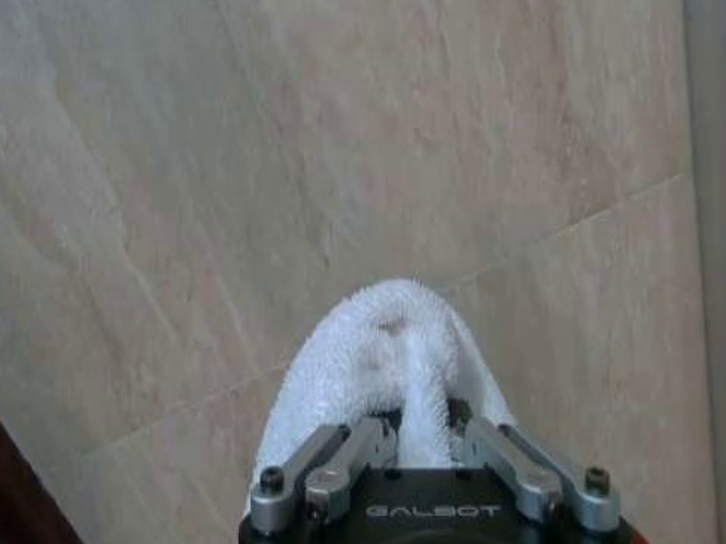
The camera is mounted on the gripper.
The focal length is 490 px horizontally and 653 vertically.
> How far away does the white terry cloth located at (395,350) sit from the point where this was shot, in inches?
Estimated at 6.9 inches.
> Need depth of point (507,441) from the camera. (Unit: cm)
It's about 14.8 centimetres away.
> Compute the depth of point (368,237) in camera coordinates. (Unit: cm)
35.8 centimetres or so.
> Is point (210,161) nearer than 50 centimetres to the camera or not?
yes
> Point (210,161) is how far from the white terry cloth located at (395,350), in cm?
Estimated: 21.8 centimetres.
